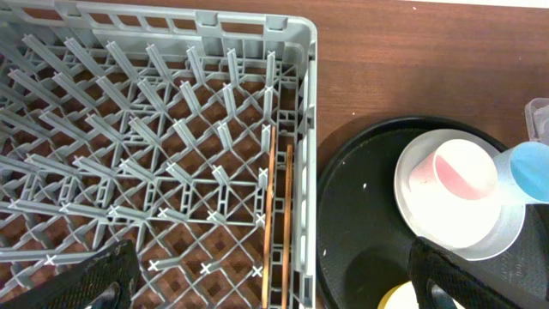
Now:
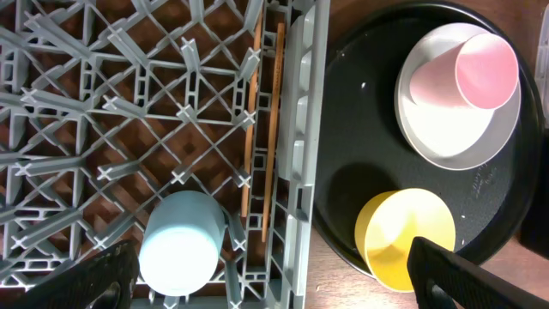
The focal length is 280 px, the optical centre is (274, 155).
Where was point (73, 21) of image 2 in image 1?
[146, 157]
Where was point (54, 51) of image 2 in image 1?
[131, 178]
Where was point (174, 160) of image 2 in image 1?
[207, 255]
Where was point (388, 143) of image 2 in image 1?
[397, 236]
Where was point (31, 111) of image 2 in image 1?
[110, 220]
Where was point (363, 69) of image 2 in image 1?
[364, 172]
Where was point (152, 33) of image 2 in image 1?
[196, 160]
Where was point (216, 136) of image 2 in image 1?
[241, 234]
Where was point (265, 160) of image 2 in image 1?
[282, 255]
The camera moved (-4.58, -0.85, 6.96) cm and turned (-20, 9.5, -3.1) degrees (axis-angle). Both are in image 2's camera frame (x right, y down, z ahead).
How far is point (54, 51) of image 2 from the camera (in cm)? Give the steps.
Match in image 1: (131, 178)
Lens distortion: small
Without the rotation = (131, 178) rotated by (20, -9.5, 3.1) degrees = (60, 65)
Parallax in y = 65 − 51 = 14 px
Pixels from centre = 65 − 155 = -90 px
Depth = (focal length × move down − pixels from centre × move ahead) ÷ parallax = (280 × (-0.85) − (-90) × 6.96) ÷ 14 = (-238 − (-626.4)) ÷ 14 = 388.4 ÷ 14 = 27.7 cm
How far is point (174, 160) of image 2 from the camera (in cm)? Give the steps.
Match in image 1: (207, 255)
Lens distortion: small
Without the rotation = (207, 255) rotated by (20, -9.5, 3.1) degrees = (158, 151)
Parallax in x = 158 − 174 = -16 px
Pixels from centre = 158 − 274 = -116 px
Depth = (focal length × move right − pixels from centre × move ahead) ÷ parallax = (280 × (-4.58) − (-116) × 6.96) ÷ (-16) = (-1282.4 − (-807.36)) ÷ (-16) = -475.04 ÷ (-16) = 29.7 cm
